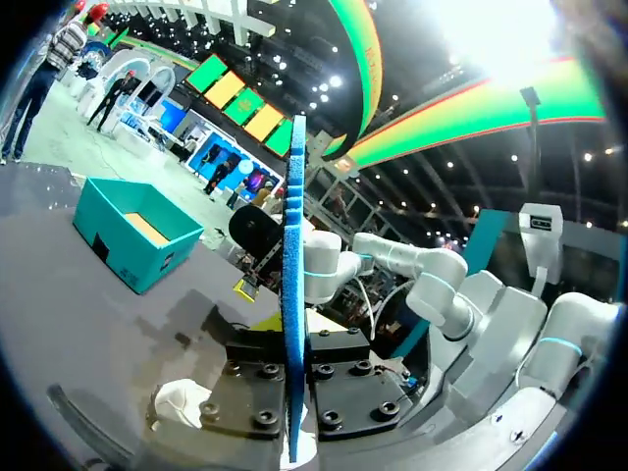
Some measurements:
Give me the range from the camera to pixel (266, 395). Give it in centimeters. 5.4 centimeters or so.
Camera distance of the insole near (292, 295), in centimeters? The camera is 7.0 centimeters from the insole near (292, 295).
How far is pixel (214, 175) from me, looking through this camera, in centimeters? That's 641.3 centimeters.
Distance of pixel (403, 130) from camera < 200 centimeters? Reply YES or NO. NO
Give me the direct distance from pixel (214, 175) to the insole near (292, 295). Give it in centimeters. Somewhere around 738.3 centimeters.
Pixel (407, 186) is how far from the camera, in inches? About 263.8 inches.
